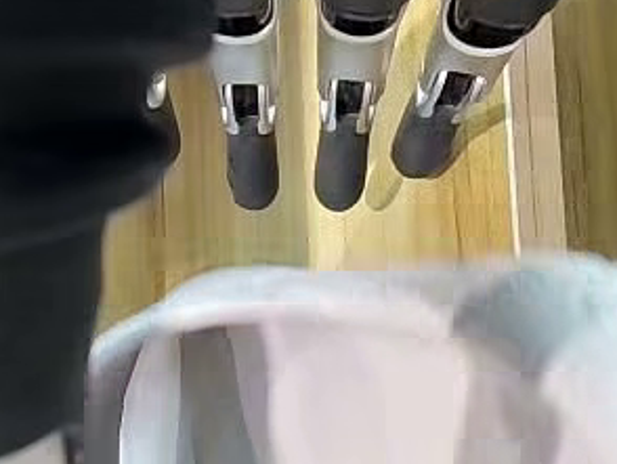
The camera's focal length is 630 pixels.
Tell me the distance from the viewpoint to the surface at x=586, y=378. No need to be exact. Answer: 4 inches.
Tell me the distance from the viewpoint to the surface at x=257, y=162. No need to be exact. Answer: 6 inches.
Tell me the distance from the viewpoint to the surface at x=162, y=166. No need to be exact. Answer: 2 inches.
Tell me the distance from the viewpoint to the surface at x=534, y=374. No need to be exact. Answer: 4 inches.
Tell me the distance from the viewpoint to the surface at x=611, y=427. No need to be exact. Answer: 4 inches.
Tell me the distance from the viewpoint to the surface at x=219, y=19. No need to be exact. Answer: 4 inches.
